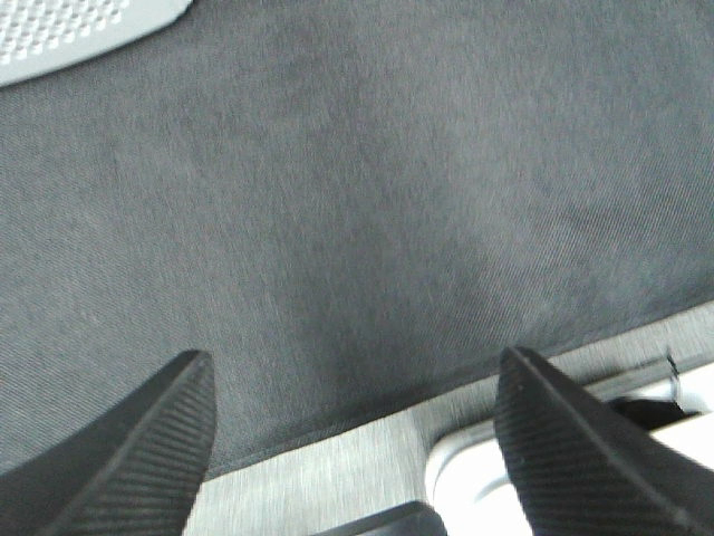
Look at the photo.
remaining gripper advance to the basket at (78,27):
26.6cm
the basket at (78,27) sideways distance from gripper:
left: 16.5cm
